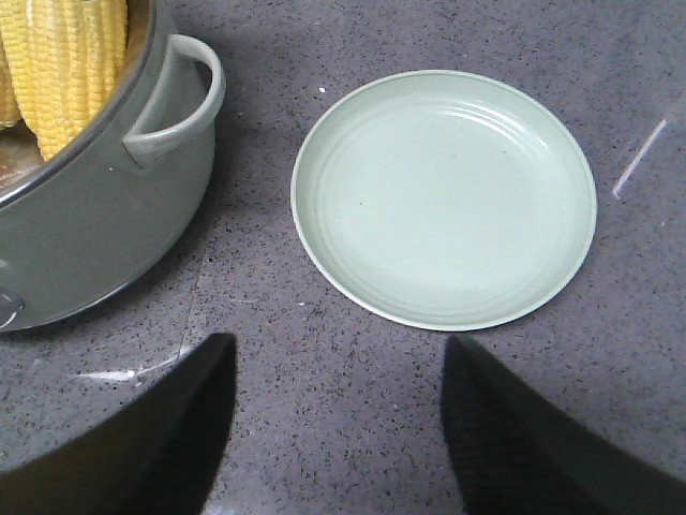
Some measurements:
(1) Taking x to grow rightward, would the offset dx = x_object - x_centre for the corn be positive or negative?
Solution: negative
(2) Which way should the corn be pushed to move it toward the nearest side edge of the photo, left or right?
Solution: left
